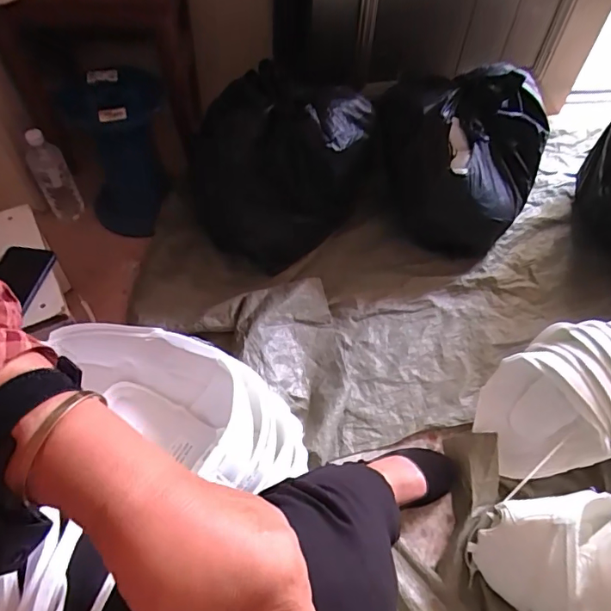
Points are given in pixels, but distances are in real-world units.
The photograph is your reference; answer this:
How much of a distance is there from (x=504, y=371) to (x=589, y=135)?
3.062 feet

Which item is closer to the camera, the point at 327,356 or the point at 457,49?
the point at 327,356

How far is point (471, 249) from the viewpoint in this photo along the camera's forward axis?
106.8cm

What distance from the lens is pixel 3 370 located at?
0.782 ft

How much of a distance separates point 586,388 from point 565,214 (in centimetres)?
60.7

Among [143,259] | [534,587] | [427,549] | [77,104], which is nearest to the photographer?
[534,587]

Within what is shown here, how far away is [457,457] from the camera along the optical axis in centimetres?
81.3

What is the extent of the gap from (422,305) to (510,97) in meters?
0.474

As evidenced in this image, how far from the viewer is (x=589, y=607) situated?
0.624m

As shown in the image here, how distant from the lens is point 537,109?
1.038 m

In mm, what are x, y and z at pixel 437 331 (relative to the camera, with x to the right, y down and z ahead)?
(270, 54, 981)

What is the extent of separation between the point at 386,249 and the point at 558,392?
44.7 centimetres

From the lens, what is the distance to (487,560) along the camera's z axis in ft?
2.247

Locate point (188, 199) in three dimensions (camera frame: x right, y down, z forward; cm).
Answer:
(-25.8, -23.3, 105.5)

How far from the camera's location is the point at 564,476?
777mm

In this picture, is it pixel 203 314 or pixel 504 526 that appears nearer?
pixel 504 526

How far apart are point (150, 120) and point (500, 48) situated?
2.931ft

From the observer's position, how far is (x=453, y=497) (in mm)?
769

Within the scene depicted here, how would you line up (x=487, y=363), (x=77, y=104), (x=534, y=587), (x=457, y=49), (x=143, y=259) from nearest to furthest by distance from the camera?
1. (x=534, y=587)
2. (x=77, y=104)
3. (x=487, y=363)
4. (x=143, y=259)
5. (x=457, y=49)

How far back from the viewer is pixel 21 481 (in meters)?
0.238

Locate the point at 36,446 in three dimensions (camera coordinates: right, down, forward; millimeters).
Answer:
(-129, 68, 231)

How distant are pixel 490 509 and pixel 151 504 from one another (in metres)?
0.669

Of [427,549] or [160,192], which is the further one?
[160,192]
